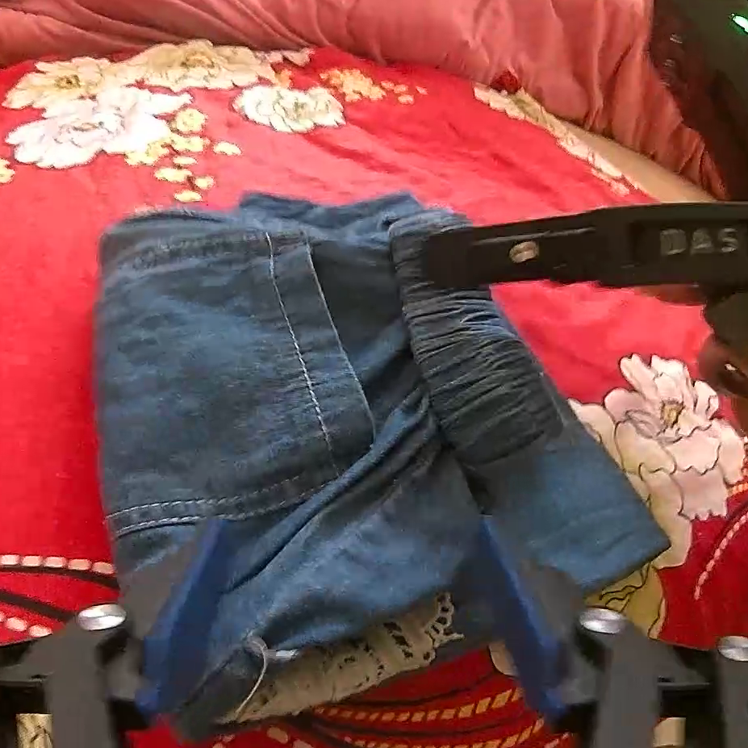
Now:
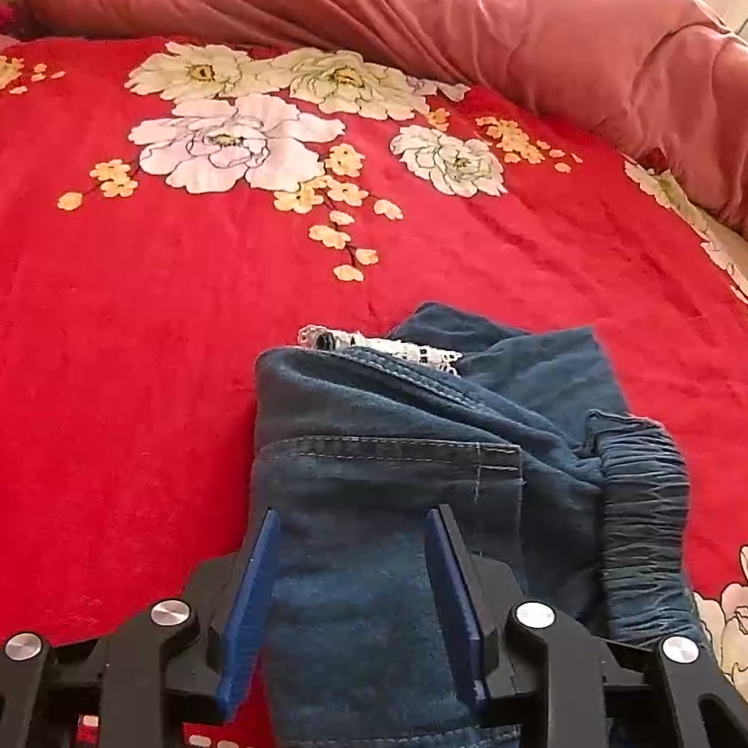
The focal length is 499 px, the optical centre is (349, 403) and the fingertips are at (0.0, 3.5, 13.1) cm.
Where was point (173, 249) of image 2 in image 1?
[42, 210]
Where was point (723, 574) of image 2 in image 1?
[601, 382]
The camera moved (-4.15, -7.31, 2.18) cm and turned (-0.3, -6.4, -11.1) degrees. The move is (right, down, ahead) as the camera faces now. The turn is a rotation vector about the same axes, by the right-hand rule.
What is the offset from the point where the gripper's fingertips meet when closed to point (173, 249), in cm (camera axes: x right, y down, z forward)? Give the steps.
Same point in image 1: (42, 210)
Lens distortion: too large to triangulate
Estimated depth ~ 25.0 cm
Right of the camera ~ -9.6 cm
Down from the camera ~ -8.4 cm
Offset = (right, down, depth) - fingertips = (-9.6, -8.4, 25.0) - (0.0, 3.5, 13.1) = (-9.6, -11.9, 11.9) cm
If I closed now, would that point be between the fingertips? no
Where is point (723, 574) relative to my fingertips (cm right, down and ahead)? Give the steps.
Same point in image 1: (601, 382)
Lens distortion: too large to triangulate
Estimated depth ~ 19.5 cm
Right of the camera ~ 19.6 cm
Down from the camera ~ 8.9 cm
Offset = (right, down, depth) - fingertips = (19.6, 8.9, 19.5) - (0.0, 3.5, 13.1) = (19.6, 5.4, 6.4) cm
If I closed now, would that point be between the fingertips? no
